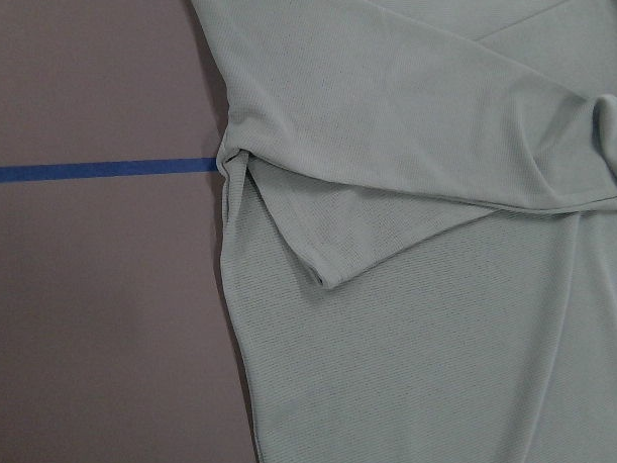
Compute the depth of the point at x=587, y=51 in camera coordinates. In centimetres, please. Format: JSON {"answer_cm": 46.9}
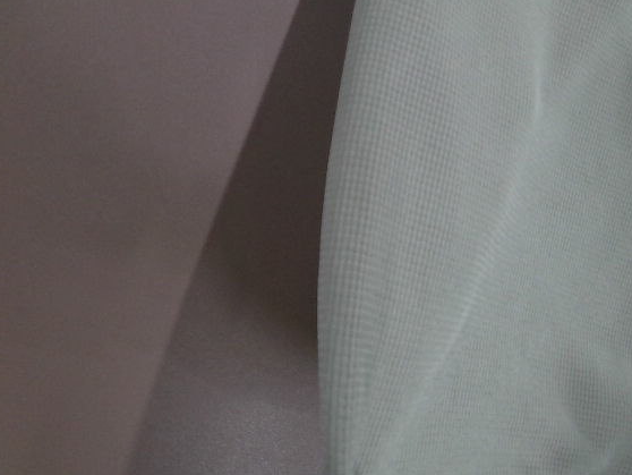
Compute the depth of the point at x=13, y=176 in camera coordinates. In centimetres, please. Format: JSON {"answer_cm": 18.2}
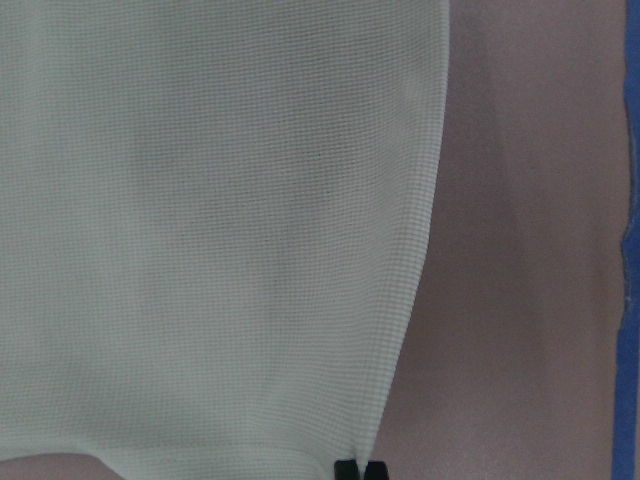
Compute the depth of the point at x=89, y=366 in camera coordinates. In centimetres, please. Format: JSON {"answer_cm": 22.1}
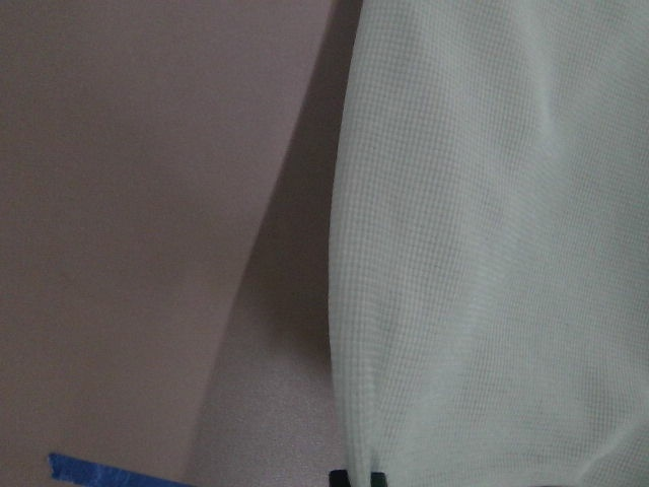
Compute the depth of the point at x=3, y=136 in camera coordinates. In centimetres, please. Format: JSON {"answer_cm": 17.0}
